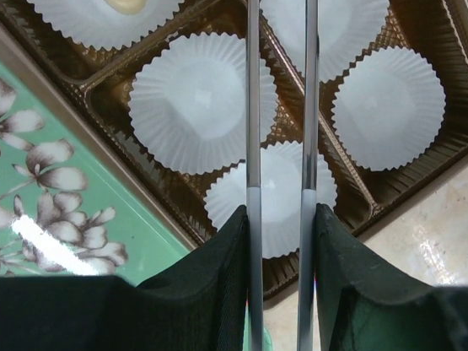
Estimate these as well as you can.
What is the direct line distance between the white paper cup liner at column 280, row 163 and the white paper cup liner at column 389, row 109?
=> 0.092 metres
